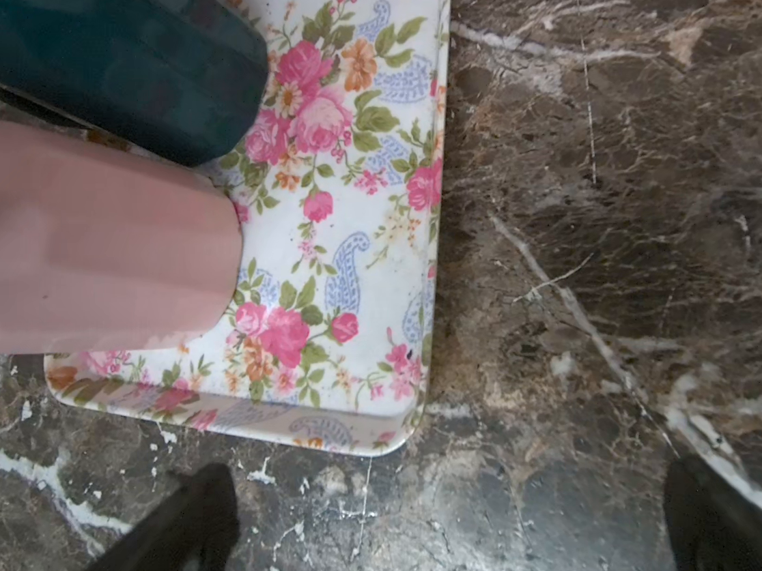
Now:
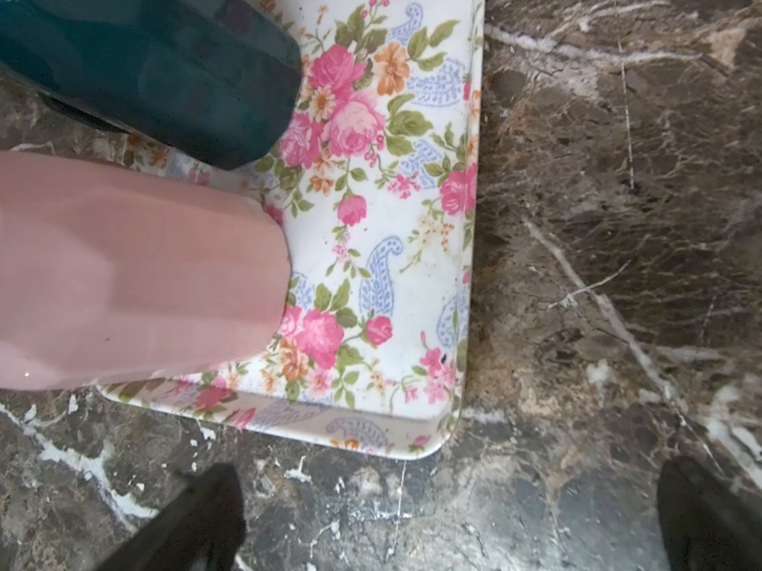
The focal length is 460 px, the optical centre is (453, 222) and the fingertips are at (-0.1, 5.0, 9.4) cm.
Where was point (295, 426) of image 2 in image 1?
[258, 425]
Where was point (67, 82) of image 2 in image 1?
[22, 74]
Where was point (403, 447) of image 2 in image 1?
[368, 443]
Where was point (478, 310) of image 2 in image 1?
[444, 306]
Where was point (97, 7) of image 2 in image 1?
out of view
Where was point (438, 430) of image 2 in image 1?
[403, 425]
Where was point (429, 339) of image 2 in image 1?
[395, 335]
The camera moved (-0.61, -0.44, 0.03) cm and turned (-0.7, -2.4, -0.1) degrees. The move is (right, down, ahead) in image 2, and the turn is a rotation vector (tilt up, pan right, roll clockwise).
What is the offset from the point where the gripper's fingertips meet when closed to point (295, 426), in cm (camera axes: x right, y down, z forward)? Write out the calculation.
In image 1: (258, 425)
Lens distortion: small
Corrected for the turn = (258, 425) rotated by (0.7, 2.4, 0.1) degrees = (281, 415)
Disparity in x = 281 - 295 = -14 px
Pixels from centre = 281 - 453 = -172 px
Depth = (focal length * move right - pixels from centre * move ahead) / disparity = (460 * (-0.61) - (-172) * 0.03) / (-14) = (-280.6 - (-5.16)) / (-14) = -275.44 / (-14) = 19.7 cm
Right of the camera: about -6.8 cm
Down from the camera: about 8.2 cm
Offset = (right, down, depth) - fingertips = (-6.8, 8.2, 19.7) - (-0.1, 5.0, 9.4) = (-6.7, 3.2, 10.3) cm
Between the fingers? no
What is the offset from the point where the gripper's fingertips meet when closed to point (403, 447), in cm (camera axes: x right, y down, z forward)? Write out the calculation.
In image 1: (368, 443)
Lens distortion: small
Corrected for the turn = (368, 443) rotated by (0.7, 2.4, 0.1) degrees = (388, 435)
Disparity in x = 388 - 403 = -15 px
Pixels from centre = 388 - 453 = -65 px
Depth = (focal length * move right - pixels from centre * move ahead) / disparity = (460 * (-0.61) - (-65) * 0.03) / (-15) = (-280.6 - (-1.95)) / (-15) = -278.65 / (-15) = 18.6 cm
Right of the camera: about -2.0 cm
Down from the camera: about 8.5 cm
Offset = (right, down, depth) - fingertips = (-2.0, 8.5, 18.6) - (-0.1, 5.0, 9.4) = (-1.9, 3.5, 9.2) cm
Between the fingers? no
